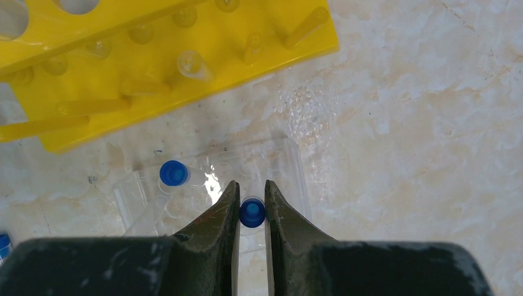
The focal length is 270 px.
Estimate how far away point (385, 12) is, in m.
0.21
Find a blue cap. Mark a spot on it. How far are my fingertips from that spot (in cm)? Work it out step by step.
Where the fingertips would meet: pixel (254, 186), depth: about 14.9 cm
Blue cap: pixel (173, 171), depth: about 13.2 cm
Ahead = object depth - fingertip depth = 13.2 - 14.9 = -1.7 cm
Right of the fingertips: about -4.0 cm
Down from the fingertips: about -1.0 cm
Distance = sqrt(ahead^2 + right^2 + down^2) = sqrt((-1.7)^2 + (-4.0)^2 + (-1.0)^2) = 4.5 cm
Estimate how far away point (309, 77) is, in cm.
21.2
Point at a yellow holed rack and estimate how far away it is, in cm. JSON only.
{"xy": [102, 68], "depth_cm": 18.5}
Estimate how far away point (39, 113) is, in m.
0.19
